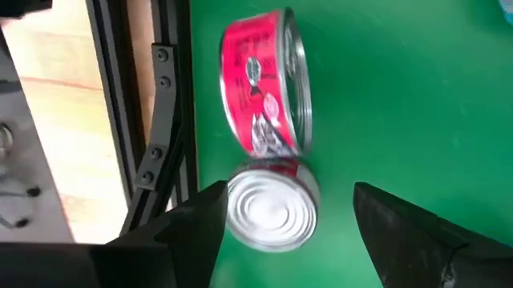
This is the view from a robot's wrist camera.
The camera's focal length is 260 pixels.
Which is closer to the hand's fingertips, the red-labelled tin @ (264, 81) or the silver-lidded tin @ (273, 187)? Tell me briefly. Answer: The nearer one: the red-labelled tin.
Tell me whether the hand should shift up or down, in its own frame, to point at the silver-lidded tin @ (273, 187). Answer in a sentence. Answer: It's down.
